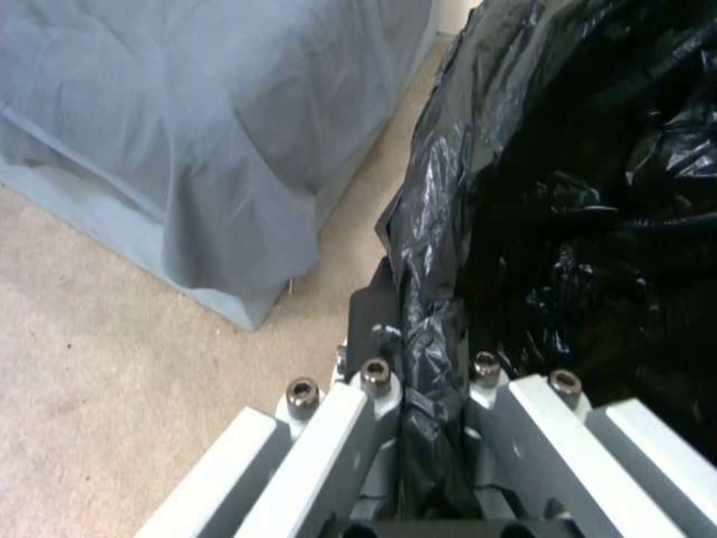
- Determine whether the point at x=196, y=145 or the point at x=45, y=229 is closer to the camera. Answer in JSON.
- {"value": "point at x=196, y=145"}
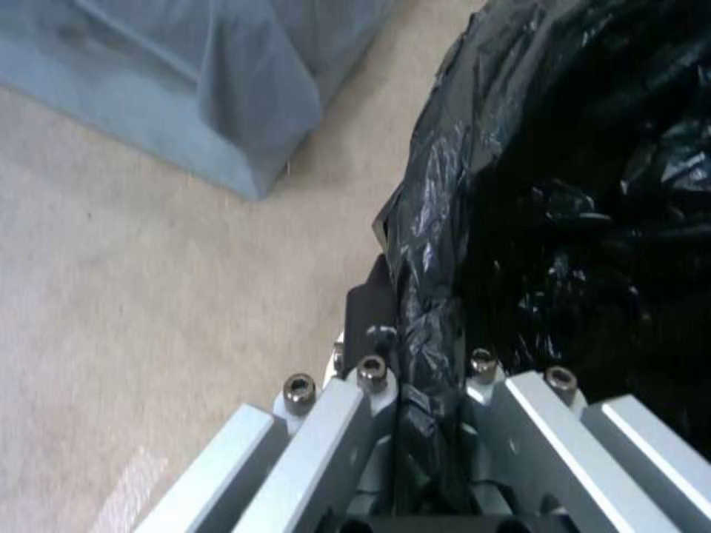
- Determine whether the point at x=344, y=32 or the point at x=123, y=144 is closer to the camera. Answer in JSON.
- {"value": "point at x=344, y=32"}
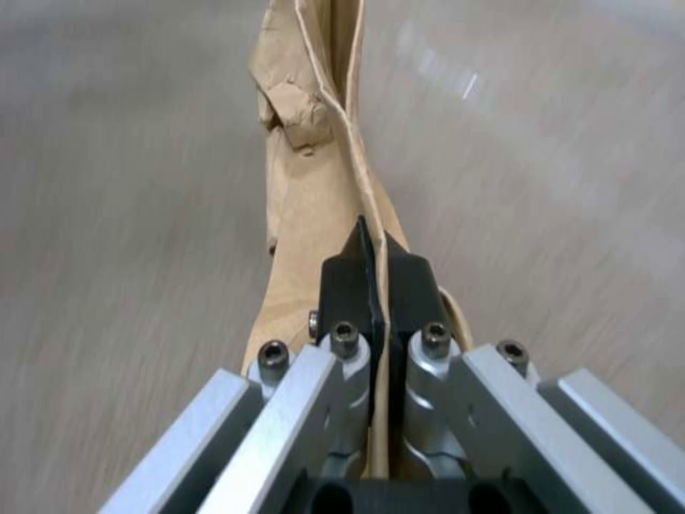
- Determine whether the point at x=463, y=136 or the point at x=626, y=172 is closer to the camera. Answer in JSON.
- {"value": "point at x=626, y=172"}
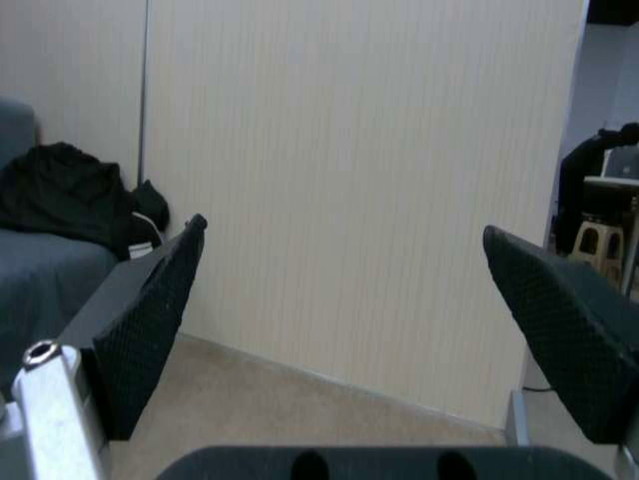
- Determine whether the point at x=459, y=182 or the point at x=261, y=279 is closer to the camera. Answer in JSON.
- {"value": "point at x=459, y=182"}
